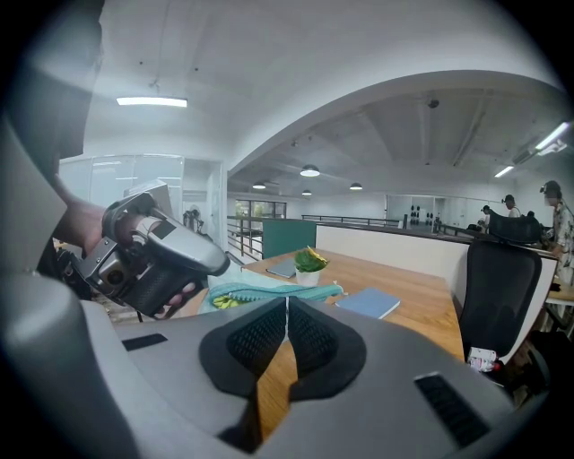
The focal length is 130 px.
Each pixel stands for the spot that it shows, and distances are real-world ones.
Prompt: Point (395,156) is how far from point (180,194)? Answer in a sentence.
Response: Measured in 3D, the distance from point (180,194) to point (395,156) is 657 centimeters.

Prompt: ok so point (336,164) and point (400,233), which one is further away from the camera in this shot
Answer in a sentence.
Response: Measured from the camera, the farther of point (336,164) and point (400,233) is point (336,164).

Prompt: So how far away from us is point (395,156) in this picture? Tell me briefly.
Response: By my estimate, point (395,156) is 373 centimeters from the camera.

Prompt: For this image, is point (352,276) less than 40 centimeters away from the camera?
Response: No

Prompt: depth from camera for point (180,194)
Tell me briefly.
Response: Along the camera's viewing axis, point (180,194) is 248 centimeters out.

